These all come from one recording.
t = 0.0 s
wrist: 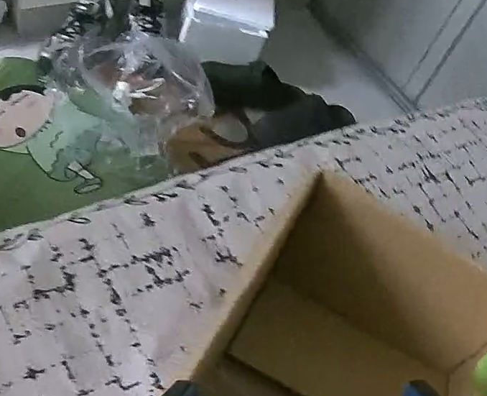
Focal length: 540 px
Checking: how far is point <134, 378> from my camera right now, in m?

0.268 m

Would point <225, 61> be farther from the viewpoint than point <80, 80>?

yes

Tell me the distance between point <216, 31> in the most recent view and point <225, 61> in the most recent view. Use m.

0.075 m

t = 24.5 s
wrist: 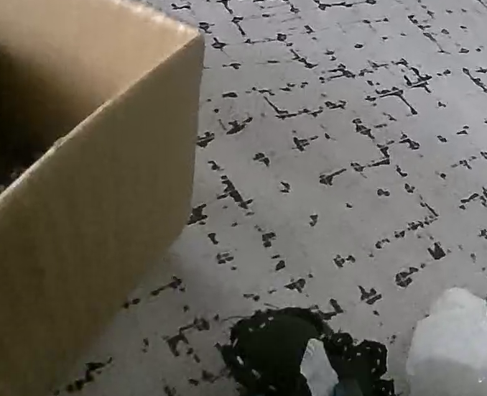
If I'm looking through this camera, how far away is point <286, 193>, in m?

0.226 m

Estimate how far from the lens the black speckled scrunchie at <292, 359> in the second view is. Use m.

0.136 m

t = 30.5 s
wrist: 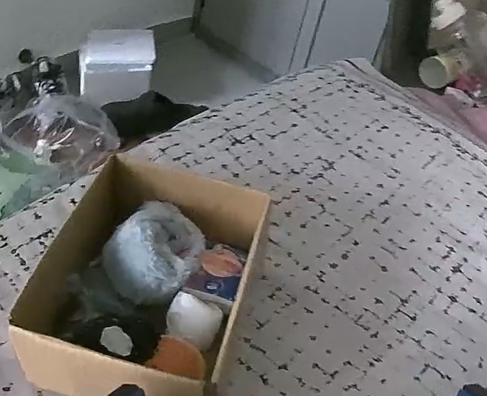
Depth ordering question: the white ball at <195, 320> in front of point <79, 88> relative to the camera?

yes

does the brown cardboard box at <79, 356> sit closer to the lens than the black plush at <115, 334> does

yes

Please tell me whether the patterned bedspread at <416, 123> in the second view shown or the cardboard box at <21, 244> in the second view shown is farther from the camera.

the patterned bedspread

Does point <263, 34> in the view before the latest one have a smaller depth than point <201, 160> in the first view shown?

yes

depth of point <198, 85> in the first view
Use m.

1.053 m

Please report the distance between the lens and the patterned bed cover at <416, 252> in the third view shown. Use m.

0.562 m

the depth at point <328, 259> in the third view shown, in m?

0.539 m

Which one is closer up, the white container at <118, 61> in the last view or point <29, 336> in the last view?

point <29, 336> in the last view

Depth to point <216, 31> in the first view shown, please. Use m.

1.183 m

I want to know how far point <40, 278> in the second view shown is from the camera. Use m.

0.109 m

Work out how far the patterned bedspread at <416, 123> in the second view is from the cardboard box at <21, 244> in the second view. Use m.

0.231 m

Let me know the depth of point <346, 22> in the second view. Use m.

0.322 m

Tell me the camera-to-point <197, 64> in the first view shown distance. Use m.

1.085 m

